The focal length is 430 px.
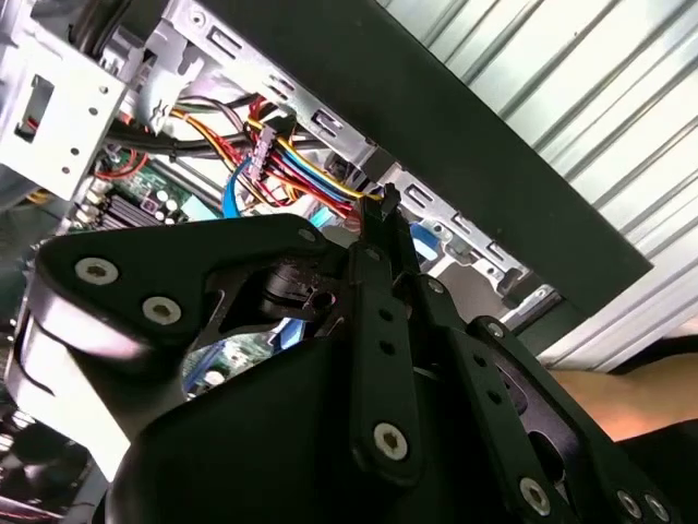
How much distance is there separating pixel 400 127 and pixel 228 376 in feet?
1.211

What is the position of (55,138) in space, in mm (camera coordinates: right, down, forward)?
(-119, -50, 174)

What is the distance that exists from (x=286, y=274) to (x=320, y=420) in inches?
1.78

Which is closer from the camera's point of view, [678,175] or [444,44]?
[444,44]

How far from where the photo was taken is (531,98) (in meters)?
0.328

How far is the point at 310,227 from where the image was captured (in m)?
0.118

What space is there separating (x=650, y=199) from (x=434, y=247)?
283 millimetres

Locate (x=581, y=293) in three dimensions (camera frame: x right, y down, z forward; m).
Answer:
(0.110, 0.016, 0.201)

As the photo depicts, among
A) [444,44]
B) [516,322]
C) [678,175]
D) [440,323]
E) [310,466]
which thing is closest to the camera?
[310,466]

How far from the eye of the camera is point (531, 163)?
0.169 meters

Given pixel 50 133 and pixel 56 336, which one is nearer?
pixel 56 336

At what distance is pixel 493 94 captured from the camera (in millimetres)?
326

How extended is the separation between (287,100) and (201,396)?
12.4 centimetres

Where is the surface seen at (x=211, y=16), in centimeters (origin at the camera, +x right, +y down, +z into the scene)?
(-4.7, -8.3, 14.6)

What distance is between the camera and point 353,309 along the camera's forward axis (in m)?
0.092

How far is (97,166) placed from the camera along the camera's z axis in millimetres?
311

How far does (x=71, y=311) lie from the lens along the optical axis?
0.210 feet

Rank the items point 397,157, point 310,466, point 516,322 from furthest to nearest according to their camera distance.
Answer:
point 516,322 > point 397,157 > point 310,466

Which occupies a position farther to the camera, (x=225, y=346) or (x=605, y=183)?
(x=225, y=346)

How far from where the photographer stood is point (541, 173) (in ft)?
0.562

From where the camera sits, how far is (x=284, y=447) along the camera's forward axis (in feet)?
0.212

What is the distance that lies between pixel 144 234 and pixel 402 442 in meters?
0.060

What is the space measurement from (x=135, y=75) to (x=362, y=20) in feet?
0.595
